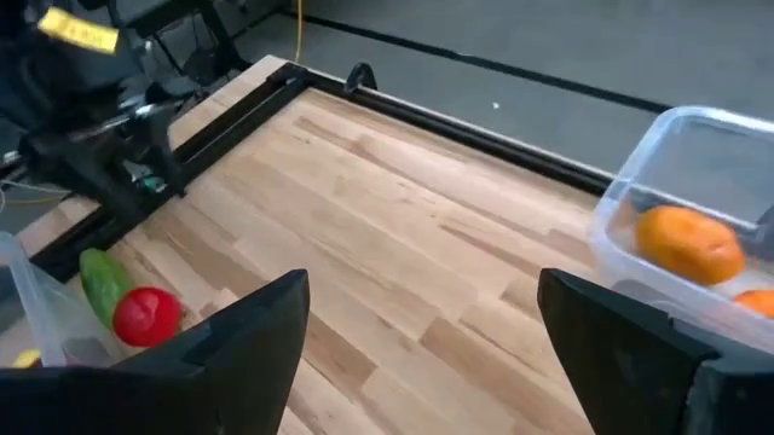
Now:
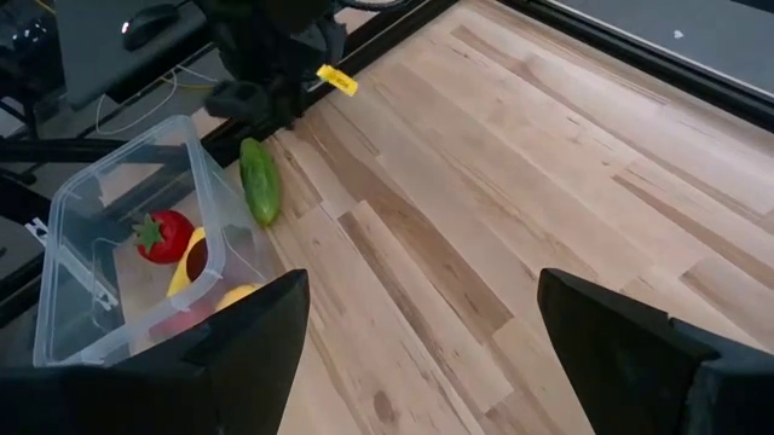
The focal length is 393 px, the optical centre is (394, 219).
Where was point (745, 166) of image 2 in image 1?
[528, 201]
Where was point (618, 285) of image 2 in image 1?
[456, 315]
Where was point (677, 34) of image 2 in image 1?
[495, 106]
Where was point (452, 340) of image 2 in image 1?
[325, 404]
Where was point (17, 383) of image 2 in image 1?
on the gripper
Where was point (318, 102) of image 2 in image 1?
[169, 200]
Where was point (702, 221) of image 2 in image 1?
[508, 249]
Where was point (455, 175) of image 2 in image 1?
[310, 248]
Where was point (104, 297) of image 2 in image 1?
out of view
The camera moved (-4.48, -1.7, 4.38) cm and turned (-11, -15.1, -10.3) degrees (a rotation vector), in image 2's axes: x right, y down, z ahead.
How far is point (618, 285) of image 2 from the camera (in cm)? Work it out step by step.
Match in image 1: (456, 315)
Lens distortion: small
With the camera's turn undone = (456, 315) rotated by (11, 15.1, 10.3) degrees = (552, 261)
Parallax in x = 552 - 618 = -66 px
Pixels from centre = 552 - 394 = 158 px
Depth = (focal length × move right - pixels from centre × move ahead) / parallax = (393 × (-4.48) - 158 × 4.38) / (-66) = (-1760.64 - 692.04) / (-66) = -2452.68 / (-66) = 37.2 cm
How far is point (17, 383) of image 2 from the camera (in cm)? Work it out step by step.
Match in image 1: it moves with the camera, so can't triangulate
Depth by eye ≈ 3.5 cm
